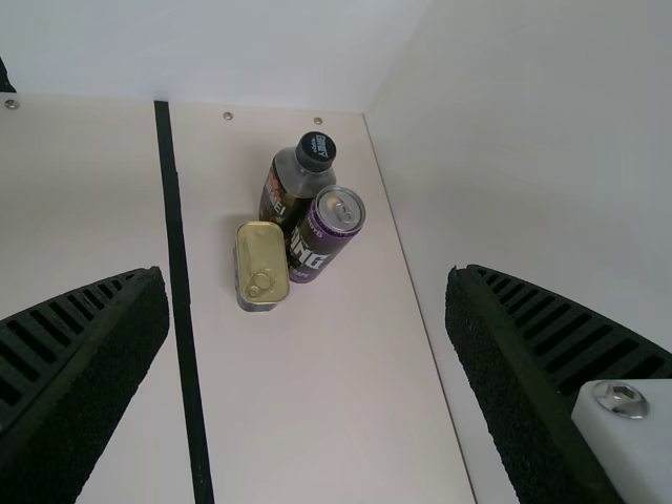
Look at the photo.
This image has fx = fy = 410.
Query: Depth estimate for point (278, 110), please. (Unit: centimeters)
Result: 63.1 centimeters
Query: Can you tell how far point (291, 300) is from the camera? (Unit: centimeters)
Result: 51.9 centimeters
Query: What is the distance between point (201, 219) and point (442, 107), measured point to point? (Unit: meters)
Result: 0.334 meters
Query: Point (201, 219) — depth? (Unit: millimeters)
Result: 518 millimeters
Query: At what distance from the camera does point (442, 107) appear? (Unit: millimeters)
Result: 514 millimeters
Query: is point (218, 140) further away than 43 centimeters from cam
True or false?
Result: true
